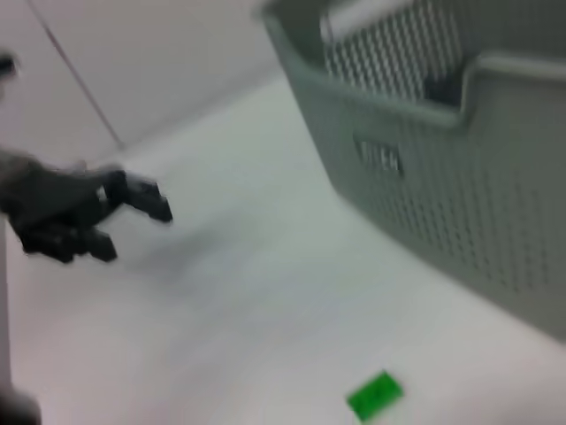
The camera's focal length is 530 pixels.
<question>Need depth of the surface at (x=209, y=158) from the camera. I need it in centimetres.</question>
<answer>73.0 cm</answer>
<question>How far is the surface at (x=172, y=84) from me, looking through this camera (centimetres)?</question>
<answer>83.3 cm</answer>
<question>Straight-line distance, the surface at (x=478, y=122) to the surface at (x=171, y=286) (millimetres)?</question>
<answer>354 mm</answer>
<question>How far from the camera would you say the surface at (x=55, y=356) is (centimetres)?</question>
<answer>50.4 cm</answer>
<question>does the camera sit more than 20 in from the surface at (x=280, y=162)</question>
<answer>yes</answer>
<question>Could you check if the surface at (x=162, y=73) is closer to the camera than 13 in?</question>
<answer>no</answer>
